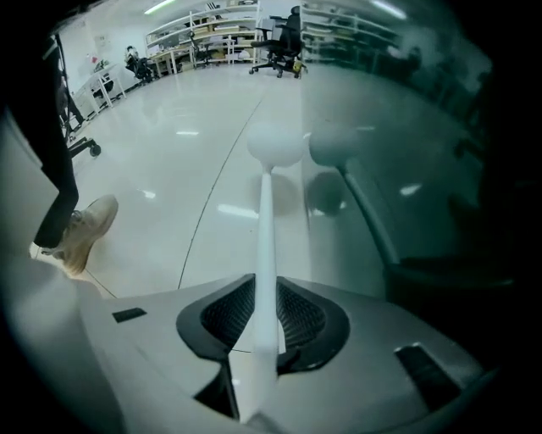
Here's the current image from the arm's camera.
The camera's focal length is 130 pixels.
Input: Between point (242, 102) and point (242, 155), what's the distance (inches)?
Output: approx. 20.8 inches
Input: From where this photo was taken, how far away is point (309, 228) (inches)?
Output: approx. 10.5 inches
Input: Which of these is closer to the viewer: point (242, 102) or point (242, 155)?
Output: point (242, 155)
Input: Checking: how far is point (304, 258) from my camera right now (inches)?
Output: approx. 9.2 inches
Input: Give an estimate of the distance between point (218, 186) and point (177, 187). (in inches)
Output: approx. 4.4 inches
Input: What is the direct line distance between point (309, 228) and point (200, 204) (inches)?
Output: approx. 9.6 inches
